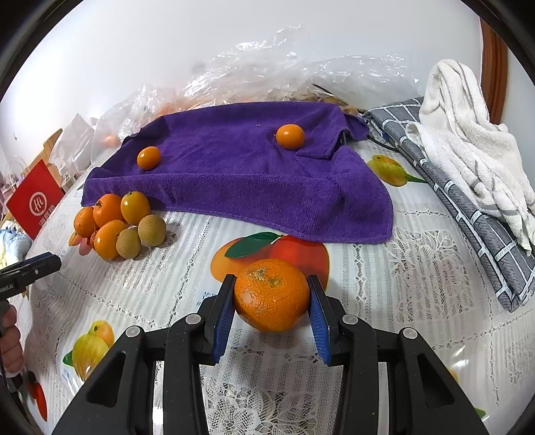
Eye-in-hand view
the depth move for the purple towel seen at [223, 163] to reach the large orange seen at [272, 293], relative to the camera, is closer
the on-screen vertical direction for getting the purple towel seen at [223, 163] to the large orange seen at [272, 293] is down
